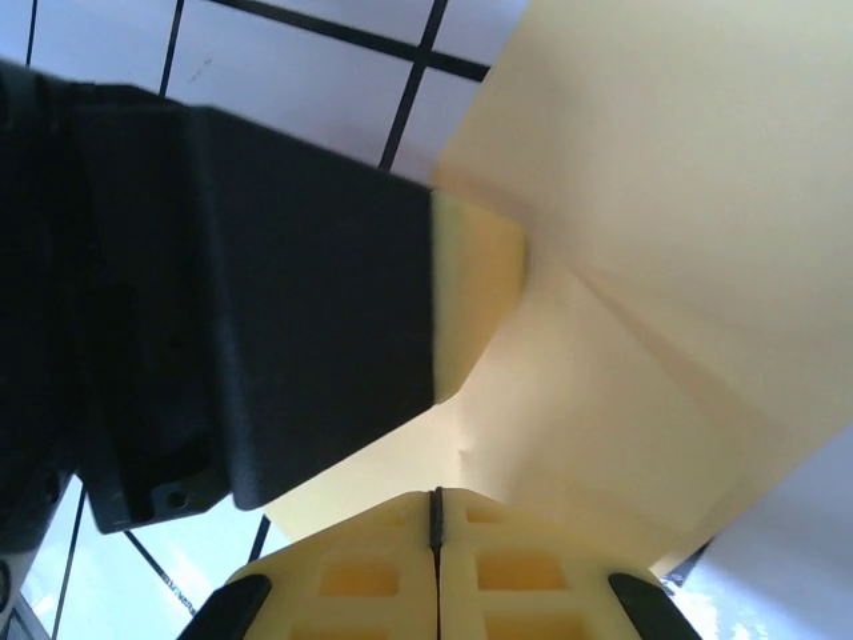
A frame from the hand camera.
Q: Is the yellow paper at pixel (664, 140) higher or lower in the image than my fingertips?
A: Higher.
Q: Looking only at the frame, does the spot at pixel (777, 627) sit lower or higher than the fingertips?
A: Lower.
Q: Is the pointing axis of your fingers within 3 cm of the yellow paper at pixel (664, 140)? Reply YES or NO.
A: NO.
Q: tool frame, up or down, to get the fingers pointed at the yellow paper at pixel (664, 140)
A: Up.
